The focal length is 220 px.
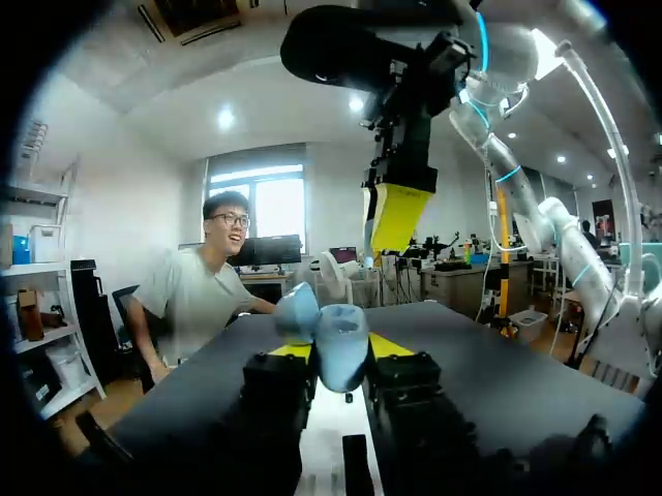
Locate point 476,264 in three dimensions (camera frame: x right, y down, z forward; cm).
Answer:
(120.3, 10.0, 166.1)

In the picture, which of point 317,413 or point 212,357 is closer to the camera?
point 317,413

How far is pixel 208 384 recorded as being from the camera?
0.260 metres

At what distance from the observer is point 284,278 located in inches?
81.80

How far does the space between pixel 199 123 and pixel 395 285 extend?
9.903ft

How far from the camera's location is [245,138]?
2408mm

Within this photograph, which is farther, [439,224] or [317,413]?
[439,224]

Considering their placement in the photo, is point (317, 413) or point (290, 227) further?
point (290, 227)

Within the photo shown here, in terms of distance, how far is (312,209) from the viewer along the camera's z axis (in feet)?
9.135

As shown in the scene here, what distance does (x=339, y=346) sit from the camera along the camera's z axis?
3.70 inches

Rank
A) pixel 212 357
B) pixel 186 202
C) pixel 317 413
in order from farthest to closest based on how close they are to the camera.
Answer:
pixel 186 202 > pixel 212 357 > pixel 317 413

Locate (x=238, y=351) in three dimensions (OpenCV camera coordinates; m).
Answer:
(-0.221, 0.215, 0.399)

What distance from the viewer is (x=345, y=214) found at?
2.788m

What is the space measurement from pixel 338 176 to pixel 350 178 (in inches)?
6.07

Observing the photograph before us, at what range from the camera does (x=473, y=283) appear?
143.1cm

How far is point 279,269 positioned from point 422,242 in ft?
6.052

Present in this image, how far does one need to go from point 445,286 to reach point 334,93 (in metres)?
2.091

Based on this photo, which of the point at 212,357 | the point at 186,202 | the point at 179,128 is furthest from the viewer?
the point at 186,202

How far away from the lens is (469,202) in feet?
8.981

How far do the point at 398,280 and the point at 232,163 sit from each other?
2.781 meters

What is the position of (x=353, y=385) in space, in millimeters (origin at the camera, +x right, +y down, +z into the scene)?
(6, 68, 96)

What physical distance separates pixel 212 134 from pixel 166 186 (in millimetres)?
933

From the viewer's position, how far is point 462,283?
1.425m
